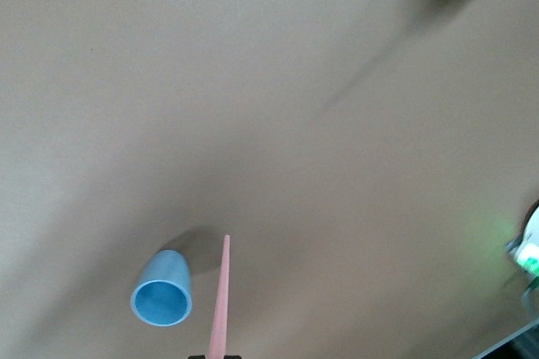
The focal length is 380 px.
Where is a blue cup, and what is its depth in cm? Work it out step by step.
Location: (162, 295)
Edges: (150, 323), (183, 257)
Apparent size = √((183 - 150)² + (323 - 257)²) = 74 px
Real size ≈ 10.7 cm
Depth = focal length × real size / apparent size = 380 × 10.7 / 74 = 54.9 cm
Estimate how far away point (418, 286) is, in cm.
66.1
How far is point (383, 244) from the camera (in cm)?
61.6
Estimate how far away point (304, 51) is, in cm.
47.6
